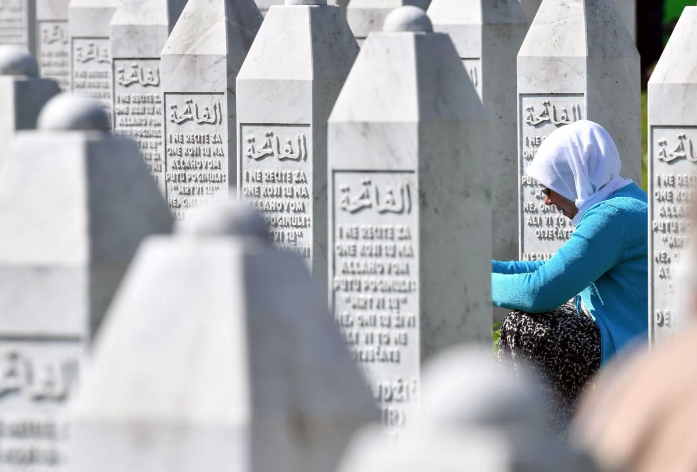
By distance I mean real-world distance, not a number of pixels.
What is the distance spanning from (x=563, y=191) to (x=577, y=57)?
4.01m

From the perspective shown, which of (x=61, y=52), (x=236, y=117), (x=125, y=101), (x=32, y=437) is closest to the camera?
(x=32, y=437)

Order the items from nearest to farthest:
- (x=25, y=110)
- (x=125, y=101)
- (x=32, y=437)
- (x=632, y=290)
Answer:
(x=32, y=437) < (x=25, y=110) < (x=632, y=290) < (x=125, y=101)

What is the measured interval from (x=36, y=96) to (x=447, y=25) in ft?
36.2

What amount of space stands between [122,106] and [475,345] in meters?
9.60

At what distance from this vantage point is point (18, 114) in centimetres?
999

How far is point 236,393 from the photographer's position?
20.0 feet

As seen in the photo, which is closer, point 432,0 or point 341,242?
point 341,242

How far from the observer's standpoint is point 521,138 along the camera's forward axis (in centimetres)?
1847

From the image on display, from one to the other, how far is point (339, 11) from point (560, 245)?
2411mm

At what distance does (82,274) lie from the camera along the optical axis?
25.1ft

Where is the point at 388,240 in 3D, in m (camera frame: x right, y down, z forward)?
(0.14, 0.01, 12.13)

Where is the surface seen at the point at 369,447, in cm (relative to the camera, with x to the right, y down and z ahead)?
(3, 30, 483)

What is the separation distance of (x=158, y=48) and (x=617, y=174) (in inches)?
296

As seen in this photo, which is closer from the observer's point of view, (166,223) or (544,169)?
(166,223)

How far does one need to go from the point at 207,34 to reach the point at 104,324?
1099 centimetres

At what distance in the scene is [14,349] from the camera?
309 inches

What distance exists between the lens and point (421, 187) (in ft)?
39.0

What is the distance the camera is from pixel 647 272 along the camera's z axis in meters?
14.3

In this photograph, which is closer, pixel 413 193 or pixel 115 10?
pixel 413 193

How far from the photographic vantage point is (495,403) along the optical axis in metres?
4.46

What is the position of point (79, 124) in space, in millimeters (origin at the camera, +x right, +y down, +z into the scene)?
(-645, -267, 8090)

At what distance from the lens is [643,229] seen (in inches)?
553
